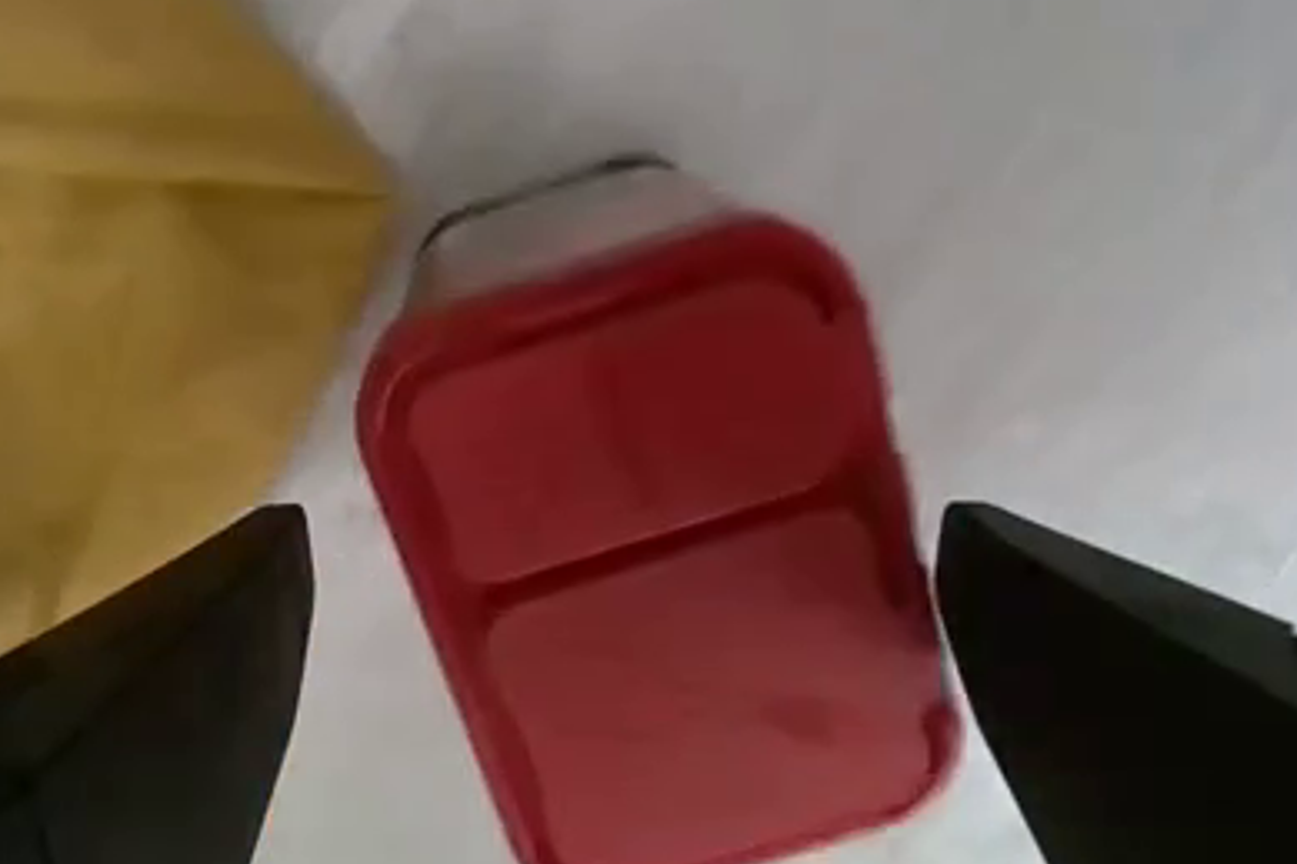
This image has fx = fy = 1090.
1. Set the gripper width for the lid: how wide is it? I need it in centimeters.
around 4.8 cm
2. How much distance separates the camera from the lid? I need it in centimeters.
around 10.4 cm
